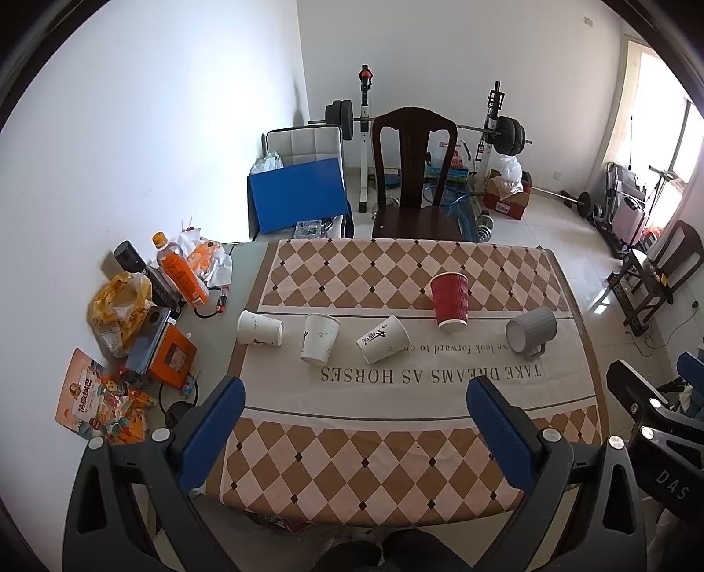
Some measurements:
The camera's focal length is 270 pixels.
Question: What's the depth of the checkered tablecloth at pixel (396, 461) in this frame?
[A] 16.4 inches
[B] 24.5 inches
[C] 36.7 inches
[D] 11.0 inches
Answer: A

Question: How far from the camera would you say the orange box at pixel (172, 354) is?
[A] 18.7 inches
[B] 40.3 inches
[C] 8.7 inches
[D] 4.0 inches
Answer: A

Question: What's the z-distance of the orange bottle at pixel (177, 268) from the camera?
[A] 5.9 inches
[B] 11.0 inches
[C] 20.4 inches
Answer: C

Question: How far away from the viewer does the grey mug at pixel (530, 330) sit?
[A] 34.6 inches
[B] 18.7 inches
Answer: B

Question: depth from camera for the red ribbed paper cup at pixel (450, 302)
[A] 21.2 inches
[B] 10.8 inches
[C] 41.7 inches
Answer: A

